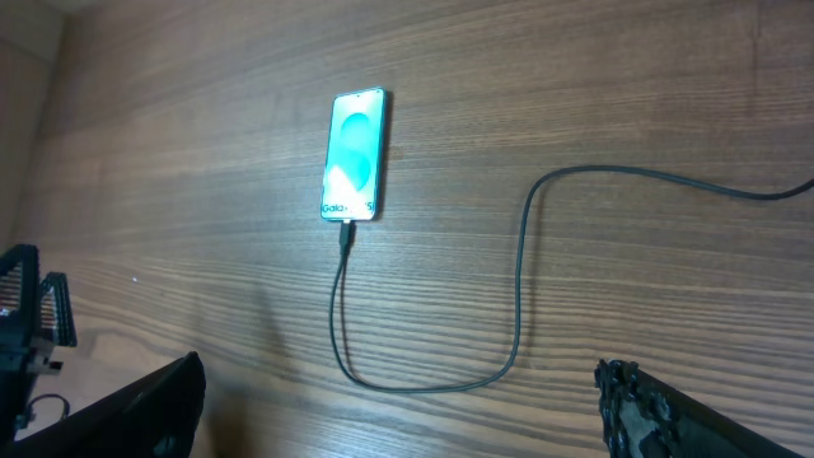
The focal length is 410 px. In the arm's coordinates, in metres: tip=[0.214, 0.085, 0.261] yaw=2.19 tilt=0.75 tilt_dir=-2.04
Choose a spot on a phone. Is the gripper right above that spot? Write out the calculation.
Phone: pixel (360, 113)
Going straight down, the gripper lands at: (538, 337)
Error right in the image ~ -0.171 m
Error up in the image ~ 0.235 m
Image right, in the arm's axes = (cos(yaw), sin(yaw)) = (cos(2.19), sin(2.19)) = (-0.580, 0.814)
Image up, in the arm's axes = (-sin(yaw), cos(yaw)) = (-0.814, -0.580)
Move = error right * image right + error up * image up = -0.171 * (-0.580, 0.814) + 0.235 * (-0.814, -0.580) = (-0.092, -0.275) m
New position = tip + move = (0.214, 0.085) + (-0.092, -0.275) = (0.122, -0.190) m
Distance to move = sqrt((-0.092)**2 + (-0.275)**2) = 0.290 m
Lined up (within 0.02 m)? 0.290 >= 0.02, so no
